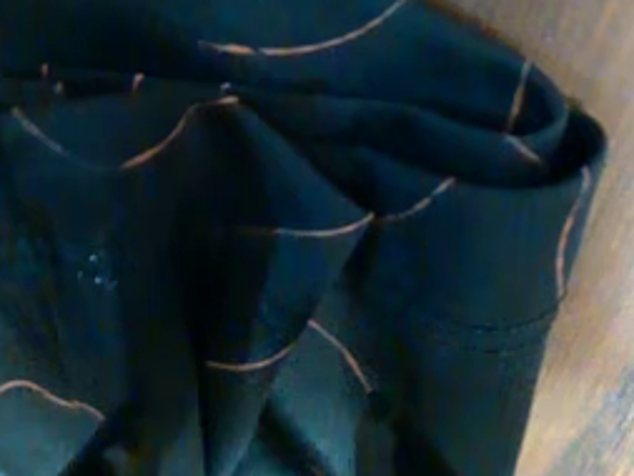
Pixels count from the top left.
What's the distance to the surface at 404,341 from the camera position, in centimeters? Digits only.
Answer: 10.3
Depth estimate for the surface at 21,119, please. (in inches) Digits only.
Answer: 3.3
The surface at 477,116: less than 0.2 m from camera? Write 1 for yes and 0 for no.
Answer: 1
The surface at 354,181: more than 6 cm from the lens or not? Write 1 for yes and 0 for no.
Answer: 1
